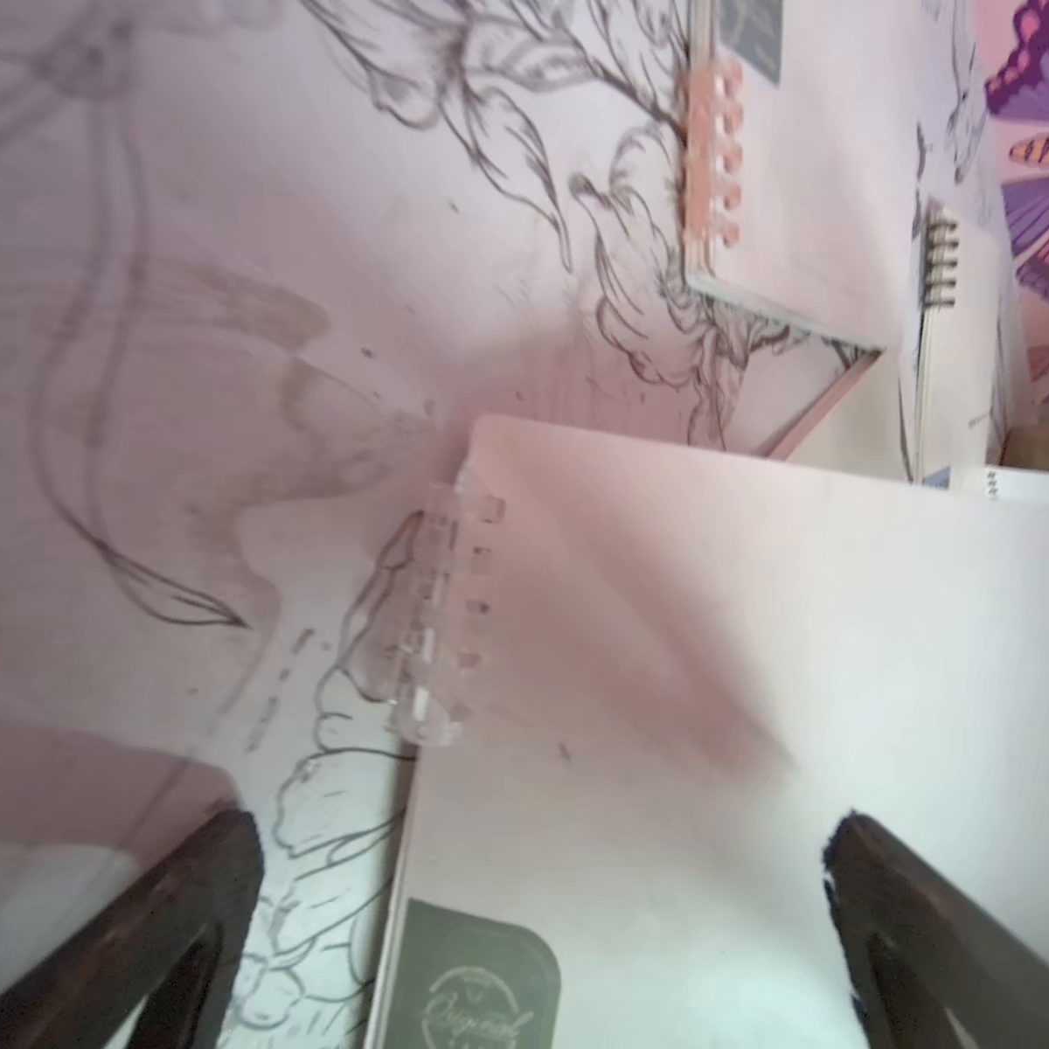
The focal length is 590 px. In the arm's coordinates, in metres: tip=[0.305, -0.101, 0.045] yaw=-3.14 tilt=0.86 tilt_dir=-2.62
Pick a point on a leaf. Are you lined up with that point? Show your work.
Leaf: at (503, 140)
Where the gripper would land, going straight down: (454, 786)
Error right in the picture ~ 0.019 m
Error up in the picture ~ 0.121 m
Picture right, in the arm's axes = (cos(yaw), sin(yaw)) = (cos(-3.14), sin(-3.14)) = (-1.000, -0.002)
Picture up, in the arm's axes = (-sin(yaw), cos(yaw)) = (0.002, -1.000)
Move = error right * picture right + error up * picture up = 0.019 * (-1.000, -0.002) + 0.121 * (0.002, -1.000) = (-0.019, -0.121) m
Target = tip + move = (0.305, -0.101) + (-0.019, -0.121) = (0.286, -0.222) m
Distance to move = sqrt((-0.019)**2 + (-0.121)**2) = 0.122 m
Lined up (within 0.02 m)? 0.122 >= 0.02, so no
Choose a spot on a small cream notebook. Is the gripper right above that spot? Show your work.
Small cream notebook: at (800, 125)
Where the gripper would land, going straight down: (454, 786)
Error right in the picture ~ 0.140 m
Error up in the picture ~ 0.164 m
Picture right, in the arm's axes = (cos(yaw), sin(yaw)) = (cos(-3.14), sin(-3.14)) = (-1.000, -0.002)
Picture up, in the arm's axes = (-sin(yaw), cos(yaw)) = (0.002, -1.000)
Move = error right * picture right + error up * picture up = 0.140 * (-1.000, -0.002) + 0.164 * (0.002, -1.000) = (-0.140, -0.164) m
Target = tip + move = (0.305, -0.101) + (-0.140, -0.164) = (0.165, -0.265) m
Distance to move = sqrt((-0.140)**2 + (-0.164)**2) = 0.216 m
Lined up (within 0.02 m)? 0.216 >= 0.02, so no
